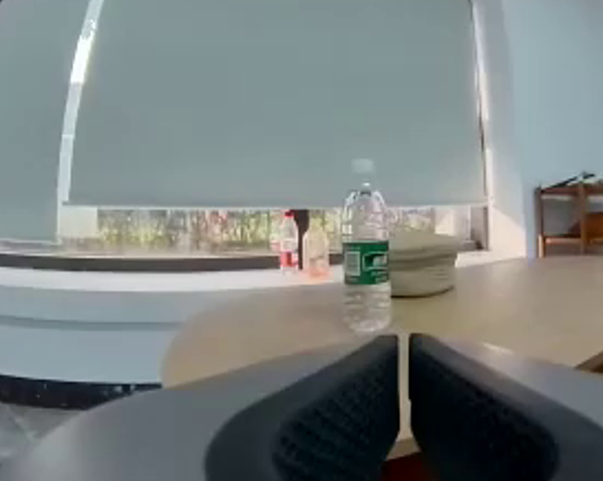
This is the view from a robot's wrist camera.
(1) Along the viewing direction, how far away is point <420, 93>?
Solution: 143cm.
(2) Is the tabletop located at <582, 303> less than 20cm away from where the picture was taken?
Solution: No.
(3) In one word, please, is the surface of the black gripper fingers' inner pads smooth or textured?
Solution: Textured
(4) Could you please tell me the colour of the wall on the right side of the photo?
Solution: The wall on the right is light blue.
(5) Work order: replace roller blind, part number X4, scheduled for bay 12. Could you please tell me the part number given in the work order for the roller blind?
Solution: Part number X4
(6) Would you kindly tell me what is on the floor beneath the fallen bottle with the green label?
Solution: The bottle with the green label hasn't fallen to the floor; it is standing upright on the table.
